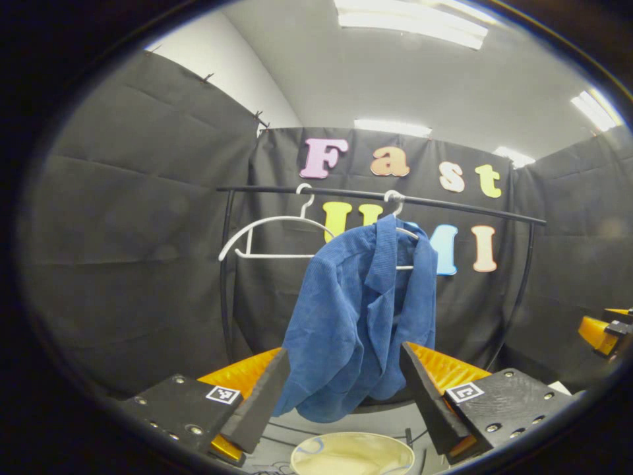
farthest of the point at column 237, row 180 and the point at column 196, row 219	the point at column 237, row 180
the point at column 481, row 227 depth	37.3in
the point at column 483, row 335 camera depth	34.4in
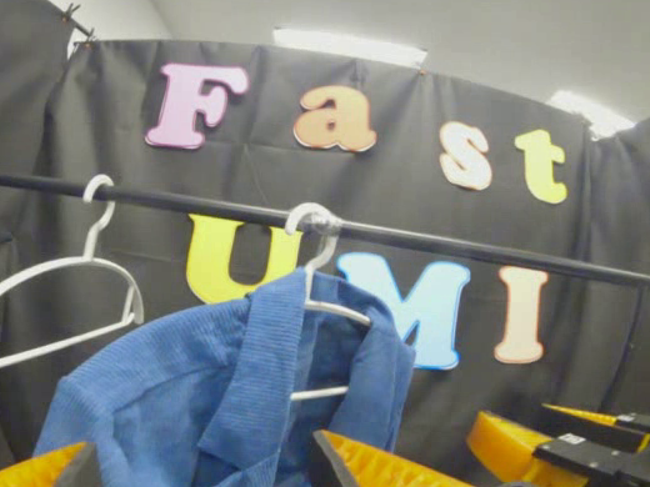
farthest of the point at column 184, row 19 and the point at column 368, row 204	the point at column 184, row 19
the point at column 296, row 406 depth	14.7in
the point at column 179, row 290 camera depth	38.7in
